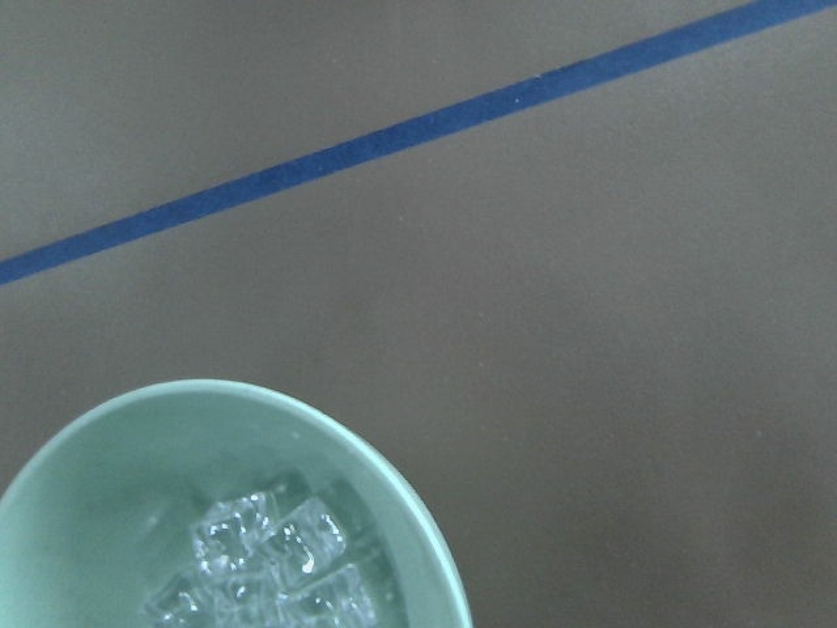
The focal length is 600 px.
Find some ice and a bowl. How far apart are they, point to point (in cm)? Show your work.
Ice: pixel (309, 542), depth ≈ 18.4 cm
Bowl: pixel (97, 513), depth ≈ 17.6 cm
Difference in the image plane ≈ 6.1 cm
Depth difference = 18.4 − 17.6 = 0.8 cm
Total distance = √(difference in the image plane² + depth difference²) = √(6.1² + 0.8²) = 6.2 cm
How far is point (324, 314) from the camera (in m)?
0.204
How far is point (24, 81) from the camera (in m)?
0.255
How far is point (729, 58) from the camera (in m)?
0.184
